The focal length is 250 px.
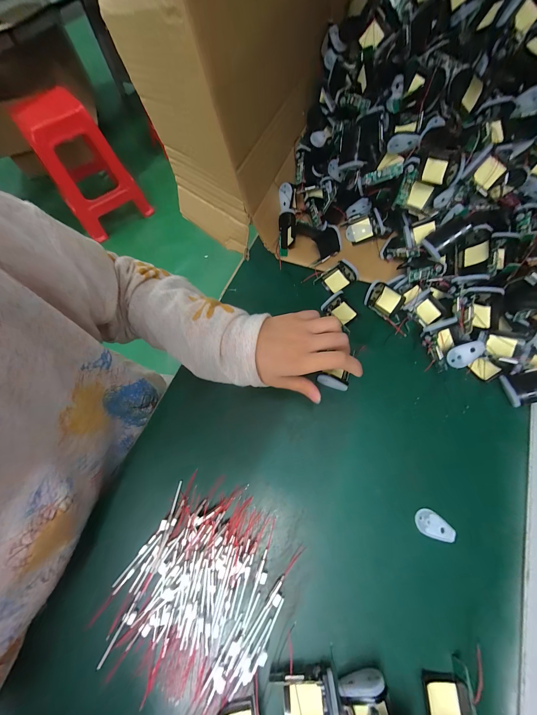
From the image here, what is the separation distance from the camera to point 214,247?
4.614ft

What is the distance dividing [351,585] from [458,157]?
18.64 inches

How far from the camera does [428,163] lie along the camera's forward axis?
1.020 ft

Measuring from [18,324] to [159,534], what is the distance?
221 millimetres

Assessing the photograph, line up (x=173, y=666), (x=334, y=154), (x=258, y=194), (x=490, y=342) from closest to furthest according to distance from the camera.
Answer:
(x=173, y=666)
(x=490, y=342)
(x=258, y=194)
(x=334, y=154)

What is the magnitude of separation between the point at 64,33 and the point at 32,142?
866 mm

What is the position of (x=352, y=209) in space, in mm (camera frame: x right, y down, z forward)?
(125, -221, 376)

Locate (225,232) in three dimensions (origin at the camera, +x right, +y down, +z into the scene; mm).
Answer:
(-64, -187, 376)

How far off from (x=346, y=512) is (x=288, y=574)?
0.080 m

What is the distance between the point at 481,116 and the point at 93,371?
500 mm

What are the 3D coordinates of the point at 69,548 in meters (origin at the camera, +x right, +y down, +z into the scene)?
(-0.170, 0.164, 0.215)

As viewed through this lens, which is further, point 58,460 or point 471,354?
point 471,354

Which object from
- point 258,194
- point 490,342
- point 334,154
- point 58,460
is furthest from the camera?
point 334,154

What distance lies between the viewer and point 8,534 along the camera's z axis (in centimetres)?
16.7

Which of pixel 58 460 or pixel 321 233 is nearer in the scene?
pixel 58 460

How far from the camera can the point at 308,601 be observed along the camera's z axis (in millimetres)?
229

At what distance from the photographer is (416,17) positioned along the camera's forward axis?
1.018 ft

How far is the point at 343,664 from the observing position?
8.34 inches

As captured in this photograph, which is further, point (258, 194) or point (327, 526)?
point (258, 194)

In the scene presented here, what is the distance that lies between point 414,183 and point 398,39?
0.198 metres

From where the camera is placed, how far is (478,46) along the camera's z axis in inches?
12.19

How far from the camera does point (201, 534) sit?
0.240 m

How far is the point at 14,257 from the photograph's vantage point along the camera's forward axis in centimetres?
17.1
